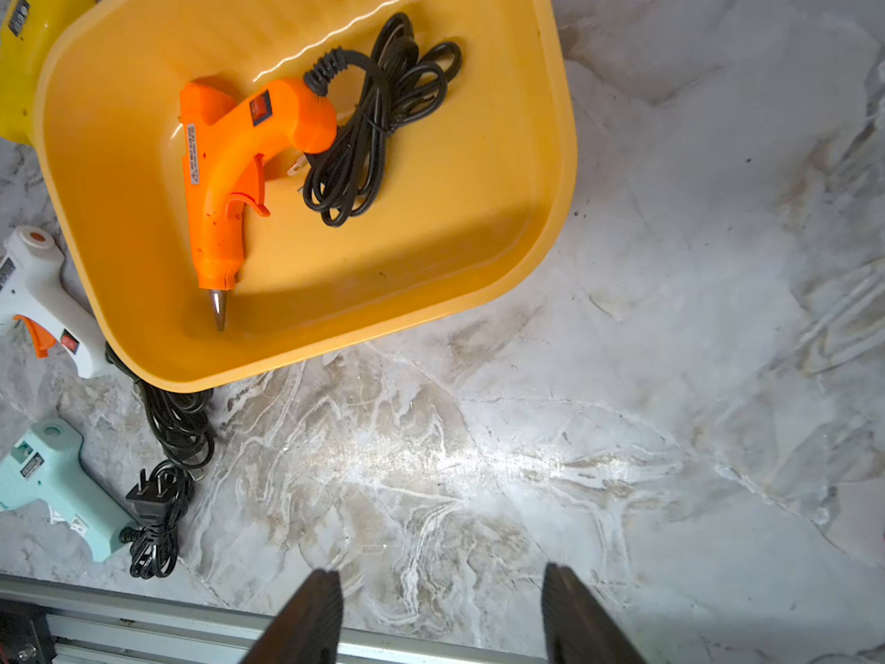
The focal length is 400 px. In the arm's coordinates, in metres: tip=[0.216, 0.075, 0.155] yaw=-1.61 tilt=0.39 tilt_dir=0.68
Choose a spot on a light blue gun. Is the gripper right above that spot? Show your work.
Light blue gun: pixel (37, 472)
Going straight down, the gripper lands at: (513, 409)
Error right in the picture ≈ -0.357 m
Error up in the picture ≈ -0.067 m
Picture right, in the arm's axes = (cos(yaw), sin(yaw)) = (cos(-1.61), sin(-1.61)) = (-0.039, -0.999)
Picture up, in the arm's axes = (-sin(yaw), cos(yaw)) = (0.999, -0.039)
Move = error right × picture right + error up × picture up = -0.357 × (-0.039, -0.999) + (-0.067) × (0.999, -0.039) = (-0.053, 0.359) m
Target = tip + move = (0.216, 0.075) + (-0.053, 0.359) = (0.163, 0.434) m
Distance to move = √((-0.053)² + 0.359²) = 0.363 m
Lined up (within 0.02 m)? 0.363 ≥ 0.02, so no
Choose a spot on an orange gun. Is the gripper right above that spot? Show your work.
Orange gun: pixel (285, 116)
Going straight down, the gripper lands at: (513, 409)
Error right in the picture ≈ -0.097 m
Error up in the picture ≈ 0.134 m
Picture right, in the arm's axes = (cos(yaw), sin(yaw)) = (cos(-1.61), sin(-1.61)) = (-0.039, -0.999)
Picture up, in the arm's axes = (-sin(yaw), cos(yaw)) = (0.999, -0.039)
Move = error right × picture right + error up × picture up = -0.097 × (-0.039, -0.999) + 0.134 × (0.999, -0.039) = (0.138, 0.092) m
Target = tip + move = (0.216, 0.075) + (0.138, 0.092) = (0.354, 0.167) m
Distance to move = √(0.138² + 0.092²) = 0.166 m
Lined up (within 0.02 m)? 0.166 ≥ 0.02, so no
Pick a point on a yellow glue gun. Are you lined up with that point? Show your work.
Yellow glue gun: pixel (29, 41)
Going straight down, the gripper lands at: (513, 409)
Error right in the picture ≈ -0.281 m
Error up in the picture ≈ 0.195 m
Picture right, in the arm's axes = (cos(yaw), sin(yaw)) = (cos(-1.61), sin(-1.61)) = (-0.039, -0.999)
Picture up, in the arm's axes = (-sin(yaw), cos(yaw)) = (0.999, -0.039)
Move = error right × picture right + error up × picture up = -0.281 × (-0.039, -0.999) + 0.195 × (0.999, -0.039) = (0.206, 0.273) m
Target = tip + move = (0.216, 0.075) + (0.206, 0.273) = (0.422, 0.348) m
Distance to move = √(0.206² + 0.273²) = 0.342 m
Lined up (within 0.02 m)? 0.342 ≥ 0.02, so no
